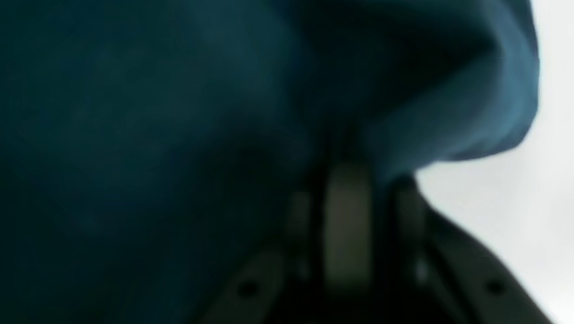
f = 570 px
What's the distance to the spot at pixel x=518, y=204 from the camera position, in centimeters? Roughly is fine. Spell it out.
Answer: Seventeen centimetres
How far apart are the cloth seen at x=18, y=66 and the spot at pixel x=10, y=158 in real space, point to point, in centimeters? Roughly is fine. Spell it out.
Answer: Two centimetres
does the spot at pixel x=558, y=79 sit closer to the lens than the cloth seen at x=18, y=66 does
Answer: Nope
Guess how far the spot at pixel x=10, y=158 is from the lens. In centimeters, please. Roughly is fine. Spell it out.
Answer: Fifteen centimetres
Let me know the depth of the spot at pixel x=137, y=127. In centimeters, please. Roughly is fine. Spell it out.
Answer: Fifteen centimetres
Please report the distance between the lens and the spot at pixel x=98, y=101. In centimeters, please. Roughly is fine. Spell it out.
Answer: Fifteen centimetres
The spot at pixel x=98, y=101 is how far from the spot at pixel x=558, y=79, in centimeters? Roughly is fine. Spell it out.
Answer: Thirteen centimetres
